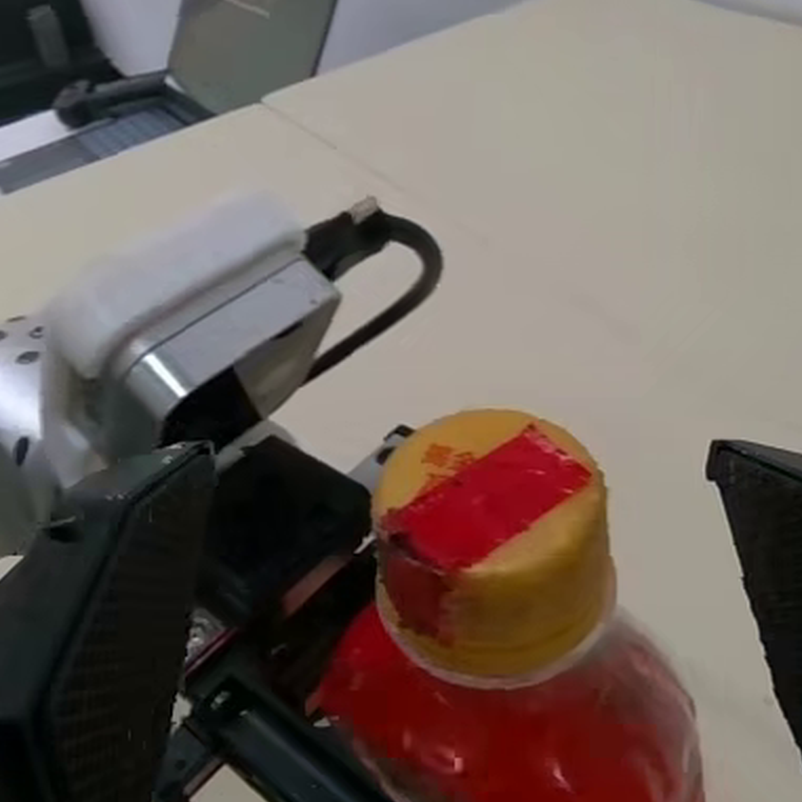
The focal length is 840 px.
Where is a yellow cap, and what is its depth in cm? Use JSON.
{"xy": [497, 577], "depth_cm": 9.3}
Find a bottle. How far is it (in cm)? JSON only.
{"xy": [502, 771], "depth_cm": 11.4}
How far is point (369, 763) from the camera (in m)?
0.129
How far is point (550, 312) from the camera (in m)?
0.434
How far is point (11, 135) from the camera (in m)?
1.012
